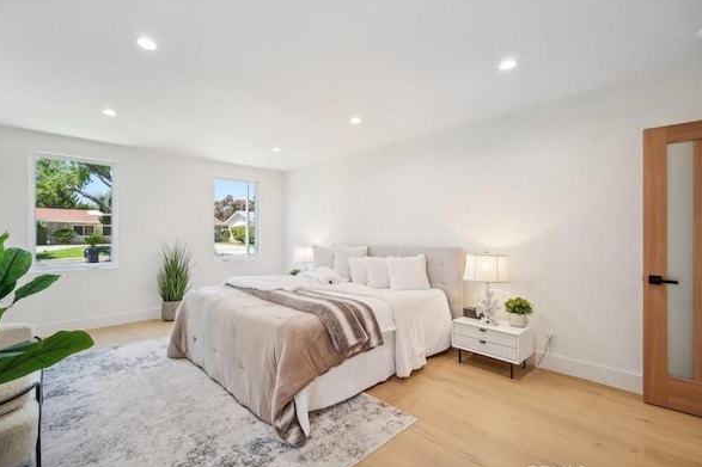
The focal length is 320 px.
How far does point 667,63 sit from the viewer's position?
8.15 ft

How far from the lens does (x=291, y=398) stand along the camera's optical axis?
6.67 feet

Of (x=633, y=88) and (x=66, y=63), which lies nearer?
(x=66, y=63)

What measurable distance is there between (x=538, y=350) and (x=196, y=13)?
385 cm

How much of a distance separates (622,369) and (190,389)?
11.7 feet

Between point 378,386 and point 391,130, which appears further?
point 391,130

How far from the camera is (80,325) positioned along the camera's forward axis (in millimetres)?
4063

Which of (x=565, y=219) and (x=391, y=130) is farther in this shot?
(x=391, y=130)

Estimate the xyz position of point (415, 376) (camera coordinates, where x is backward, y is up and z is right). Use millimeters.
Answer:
(-2955, -1300, 577)

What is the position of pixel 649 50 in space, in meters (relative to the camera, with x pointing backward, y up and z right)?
(-2.29, 1.27, 2.06)

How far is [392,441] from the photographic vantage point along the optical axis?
6.64 ft

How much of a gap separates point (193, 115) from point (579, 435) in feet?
13.6

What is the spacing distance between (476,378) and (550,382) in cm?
61

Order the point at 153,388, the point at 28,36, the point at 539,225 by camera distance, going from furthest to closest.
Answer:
the point at 539,225
the point at 153,388
the point at 28,36

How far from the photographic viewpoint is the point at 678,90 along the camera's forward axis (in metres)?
2.55

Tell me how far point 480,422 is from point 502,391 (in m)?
0.58

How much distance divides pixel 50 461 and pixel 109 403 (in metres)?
0.63

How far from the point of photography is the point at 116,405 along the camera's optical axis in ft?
7.74

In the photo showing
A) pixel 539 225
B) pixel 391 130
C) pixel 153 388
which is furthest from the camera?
pixel 391 130

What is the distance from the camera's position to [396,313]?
2960 mm

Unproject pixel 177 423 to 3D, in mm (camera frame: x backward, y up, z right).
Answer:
(-2165, -1301, -1193)

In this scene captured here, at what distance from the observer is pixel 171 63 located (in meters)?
2.27

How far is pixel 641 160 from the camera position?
269cm
